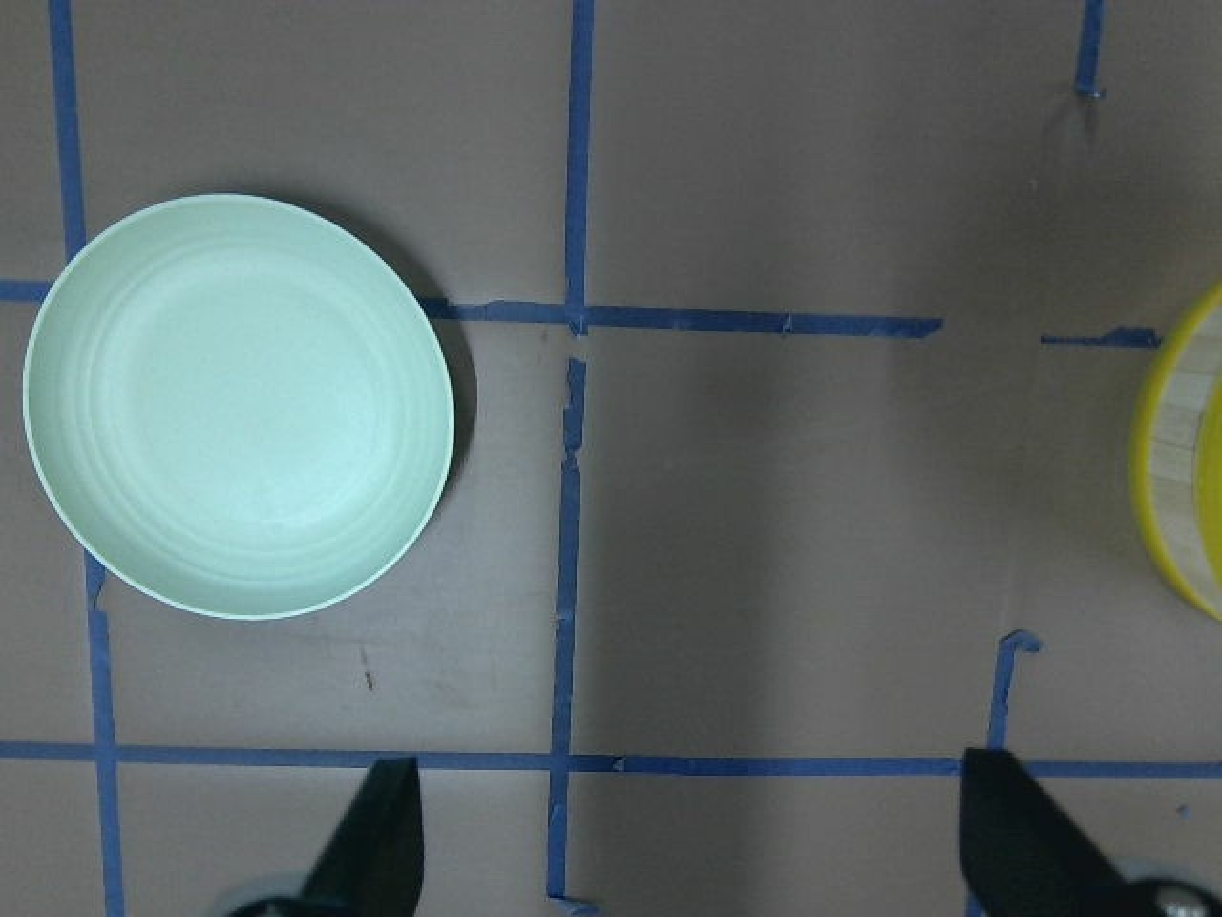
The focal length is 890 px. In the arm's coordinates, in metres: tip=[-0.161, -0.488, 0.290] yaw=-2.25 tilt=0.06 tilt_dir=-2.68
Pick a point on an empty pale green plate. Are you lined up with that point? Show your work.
Empty pale green plate: at (239, 405)
Spot straight below the gripper: (614, 493)
Gap right in the picture ~ -0.187 m
Gap up in the picture ~ 0.051 m
Picture right, in the arm's axes = (cos(yaw), sin(yaw)) = (cos(-2.25), sin(-2.25)) = (-0.628, -0.778)
Picture up, in the arm's axes = (-sin(yaw), cos(yaw)) = (0.778, -0.628)
Move = gap right * picture right + gap up * picture up = -0.187 * (-0.628, -0.778) + 0.051 * (0.778, -0.628) = (0.157, 0.113) m
New position = tip + move = (-0.161, -0.488) + (0.157, 0.113) = (-0.004, -0.375) m
Length of the move = sqrt(0.157**2 + 0.113**2) = 0.193 m
Lined up (within 0.02 m)? 0.193 >= 0.02, so no
